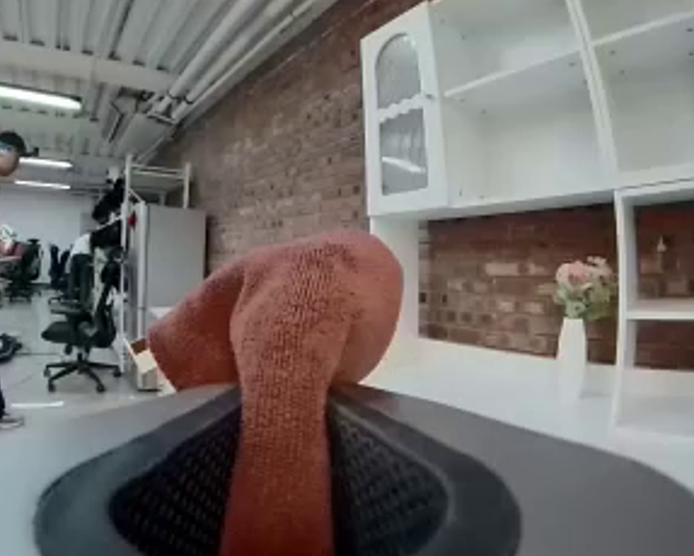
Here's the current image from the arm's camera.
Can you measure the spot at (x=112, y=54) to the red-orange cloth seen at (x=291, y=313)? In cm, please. 378.1 cm
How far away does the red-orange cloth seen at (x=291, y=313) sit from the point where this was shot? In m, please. 0.106 m
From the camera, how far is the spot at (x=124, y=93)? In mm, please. 3213 mm
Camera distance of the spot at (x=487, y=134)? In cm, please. 112.3 cm
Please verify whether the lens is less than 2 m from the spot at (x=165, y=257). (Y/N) N
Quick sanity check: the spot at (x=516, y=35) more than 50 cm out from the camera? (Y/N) Y
